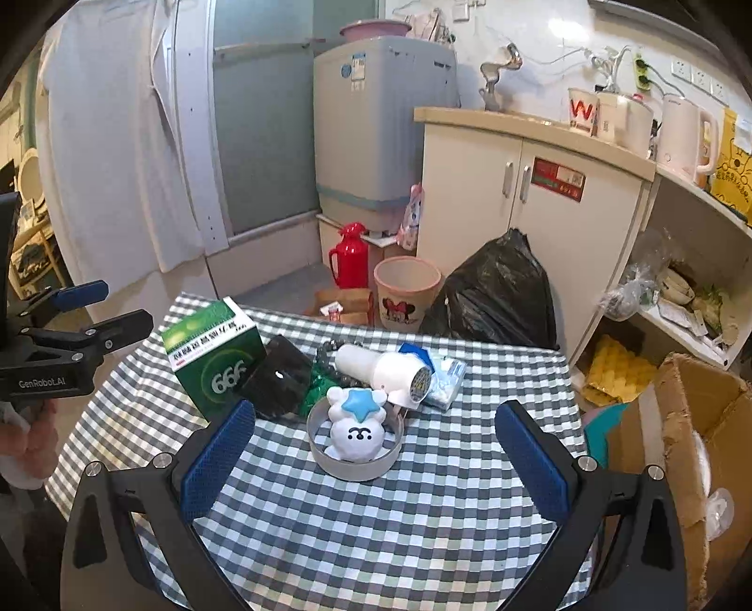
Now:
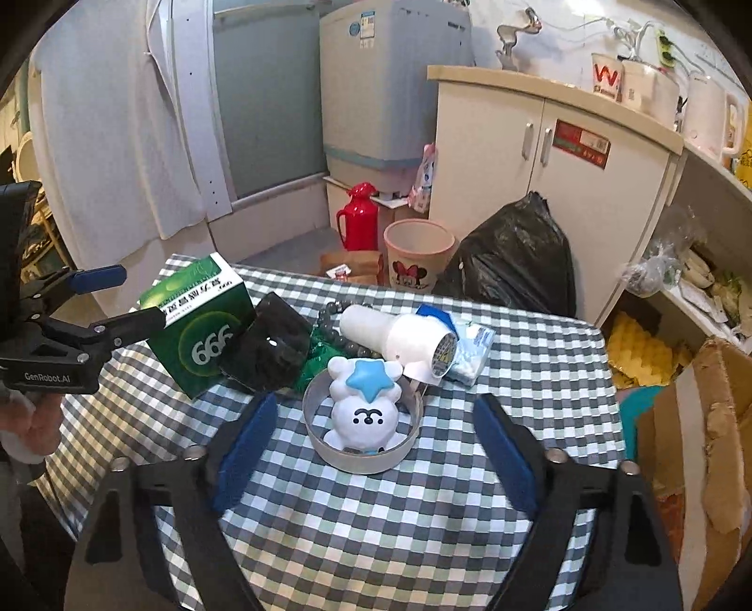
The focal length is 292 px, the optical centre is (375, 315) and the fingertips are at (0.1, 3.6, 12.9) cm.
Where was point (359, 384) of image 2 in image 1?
[351, 408]
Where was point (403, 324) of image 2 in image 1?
[387, 360]
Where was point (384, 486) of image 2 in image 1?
[374, 491]
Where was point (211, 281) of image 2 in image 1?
[227, 323]
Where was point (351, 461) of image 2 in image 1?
[347, 469]
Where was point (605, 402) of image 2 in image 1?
[568, 419]
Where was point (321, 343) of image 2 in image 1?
[320, 376]
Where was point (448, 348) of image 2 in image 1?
[423, 379]
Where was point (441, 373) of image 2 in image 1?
[418, 399]
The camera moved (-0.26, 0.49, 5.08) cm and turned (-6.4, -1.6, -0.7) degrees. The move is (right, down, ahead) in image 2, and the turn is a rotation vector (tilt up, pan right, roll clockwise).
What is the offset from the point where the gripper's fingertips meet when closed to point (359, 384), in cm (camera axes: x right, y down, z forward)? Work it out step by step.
Match in image 1: (351, 408)
Lens distortion: too large to triangulate
Depth by eye ≈ 18.0 cm
Right of the camera = (x − centre x) × depth ÷ focal length = (359 − 375) × 18.0 ÷ 292 = -1.0 cm
Down from the camera = (y − centre y) × depth ÷ focal length = (384 − 315) × 18.0 ÷ 292 = 4.3 cm
Offset = (right, down, depth) − fingertips = (-1.0, 4.3, 18.0) − (0.1, 3.6, 12.9) = (-1.1, 0.7, 5.1) cm
Between the fingers? no
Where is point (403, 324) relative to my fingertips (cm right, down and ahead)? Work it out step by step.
Match in image 1: (387, 360)
Lens distortion: small
Without the rotation = (387, 360) rotated by (6.4, 1.6, 0.7) degrees = (395, 327)
Parallax in x = 395 − 403 = -8 px, too small to triangulate
Depth by eye ≈ 20.5 cm
Right of the camera = (x − centre x) × depth ÷ focal length = (403 − 375) × 20.5 ÷ 292 = 2.0 cm
Down from the camera = (y − centre y) × depth ÷ focal length = (324 − 315) × 20.5 ÷ 292 = 0.6 cm
Offset = (right, down, depth) − fingertips = (2.0, 0.6, 20.5) − (0.1, 3.6, 12.9) = (1.9, -3.0, 7.6) cm
Between the fingers? no
